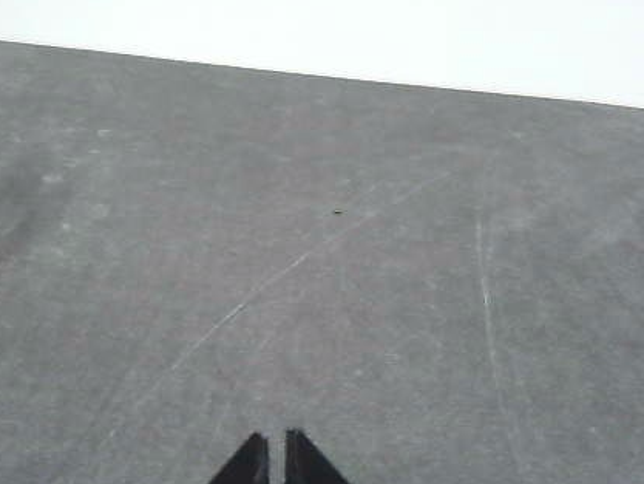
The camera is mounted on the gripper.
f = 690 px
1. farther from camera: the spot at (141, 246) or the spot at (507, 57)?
The spot at (507, 57), by depth.
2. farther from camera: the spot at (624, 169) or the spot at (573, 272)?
The spot at (624, 169), by depth.
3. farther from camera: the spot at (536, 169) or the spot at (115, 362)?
The spot at (536, 169), by depth.
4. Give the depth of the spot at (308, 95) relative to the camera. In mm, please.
Roughly 655 mm.
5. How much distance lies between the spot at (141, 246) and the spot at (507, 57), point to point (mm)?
Estimated: 463 mm.
